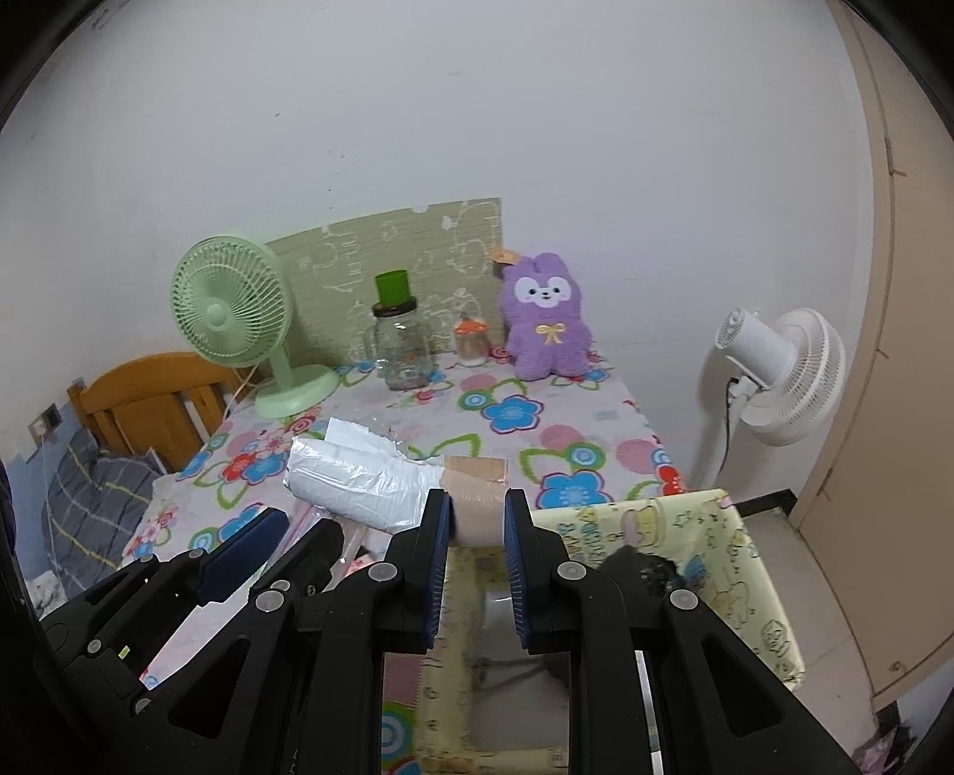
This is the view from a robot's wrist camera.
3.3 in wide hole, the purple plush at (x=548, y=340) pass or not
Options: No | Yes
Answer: No
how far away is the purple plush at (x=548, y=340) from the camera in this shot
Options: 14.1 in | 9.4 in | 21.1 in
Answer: 21.1 in
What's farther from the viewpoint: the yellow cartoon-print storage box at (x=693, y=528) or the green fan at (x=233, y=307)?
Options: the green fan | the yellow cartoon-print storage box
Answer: the green fan
